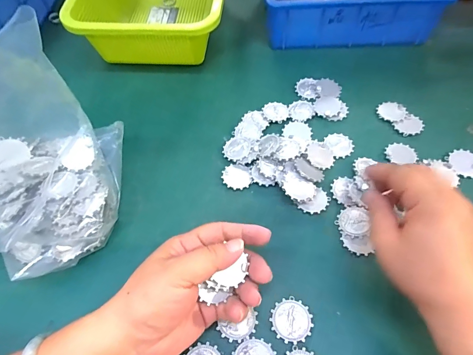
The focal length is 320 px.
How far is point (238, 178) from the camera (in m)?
0.336
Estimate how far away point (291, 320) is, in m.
0.260
